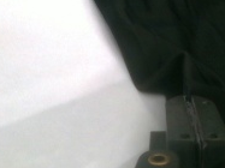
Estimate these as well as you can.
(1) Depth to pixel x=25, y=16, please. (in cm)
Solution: 15.2 cm
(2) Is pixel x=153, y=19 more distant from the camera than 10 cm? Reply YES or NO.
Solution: YES
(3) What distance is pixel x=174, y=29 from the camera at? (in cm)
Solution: 17.5 cm
